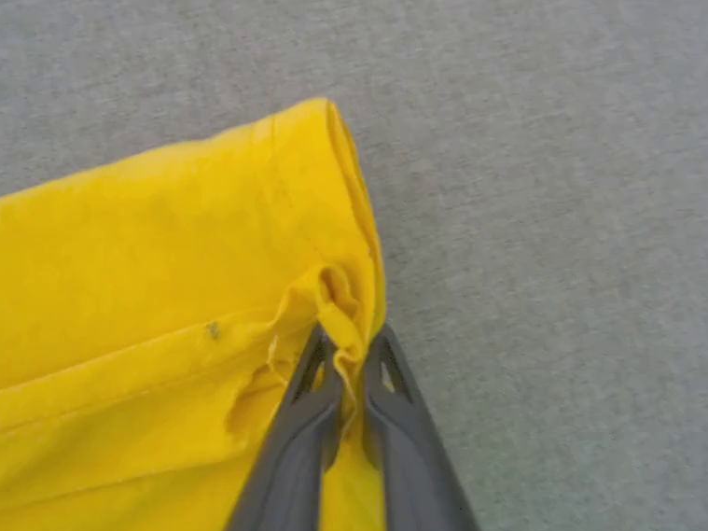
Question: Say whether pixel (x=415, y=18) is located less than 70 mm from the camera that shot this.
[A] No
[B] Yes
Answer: [A]

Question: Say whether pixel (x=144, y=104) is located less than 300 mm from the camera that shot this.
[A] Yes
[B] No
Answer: [A]

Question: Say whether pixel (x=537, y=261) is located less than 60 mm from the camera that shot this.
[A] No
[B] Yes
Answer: [A]

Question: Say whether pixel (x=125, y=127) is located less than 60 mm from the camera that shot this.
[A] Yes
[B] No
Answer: [B]

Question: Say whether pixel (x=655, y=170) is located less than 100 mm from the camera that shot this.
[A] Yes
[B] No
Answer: [B]

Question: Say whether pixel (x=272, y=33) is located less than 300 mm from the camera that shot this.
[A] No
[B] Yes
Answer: [B]

